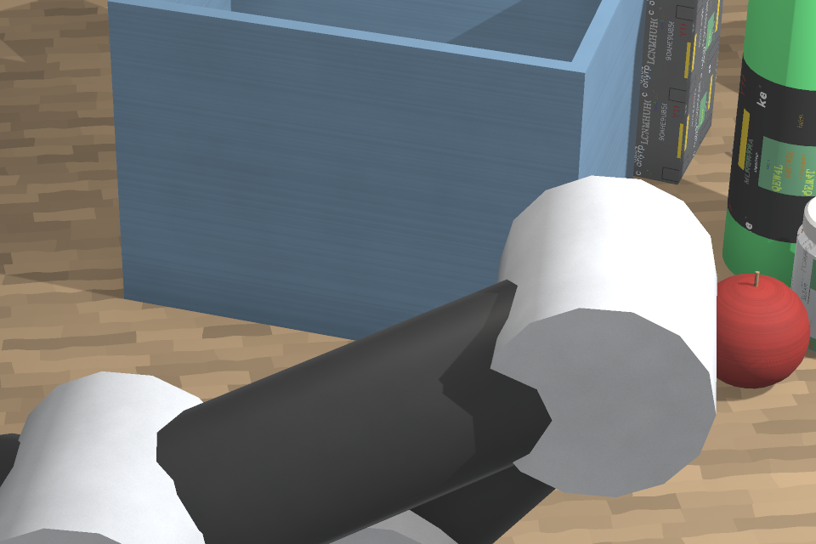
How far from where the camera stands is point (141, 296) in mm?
1609

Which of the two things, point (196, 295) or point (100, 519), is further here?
point (196, 295)

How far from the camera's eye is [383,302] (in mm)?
1556

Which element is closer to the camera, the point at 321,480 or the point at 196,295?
the point at 321,480

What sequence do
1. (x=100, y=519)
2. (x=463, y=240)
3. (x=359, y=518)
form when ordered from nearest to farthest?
(x=100, y=519) → (x=359, y=518) → (x=463, y=240)

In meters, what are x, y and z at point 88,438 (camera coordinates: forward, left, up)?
(1.105, 0.145, -0.075)

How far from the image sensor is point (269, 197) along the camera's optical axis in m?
1.537

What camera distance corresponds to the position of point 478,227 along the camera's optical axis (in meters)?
1.505

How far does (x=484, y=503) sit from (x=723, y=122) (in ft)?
2.301

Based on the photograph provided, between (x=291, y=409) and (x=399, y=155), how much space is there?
1.329ft

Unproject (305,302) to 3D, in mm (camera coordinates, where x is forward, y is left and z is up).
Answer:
(1573, 66, -20)

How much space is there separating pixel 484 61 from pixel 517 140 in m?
0.055

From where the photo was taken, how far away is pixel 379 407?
3.658 ft

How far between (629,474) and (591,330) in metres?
0.084

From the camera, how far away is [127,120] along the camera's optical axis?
1537 mm

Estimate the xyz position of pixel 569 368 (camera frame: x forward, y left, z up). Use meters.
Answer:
(1.120, -0.075, -0.044)

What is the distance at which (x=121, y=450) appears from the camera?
43.22 inches

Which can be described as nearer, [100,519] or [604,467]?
[100,519]

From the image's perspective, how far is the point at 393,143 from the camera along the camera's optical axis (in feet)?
4.889

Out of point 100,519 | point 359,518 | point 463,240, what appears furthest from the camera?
point 463,240

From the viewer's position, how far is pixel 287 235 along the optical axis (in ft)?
5.082

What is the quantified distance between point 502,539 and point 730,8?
713 millimetres
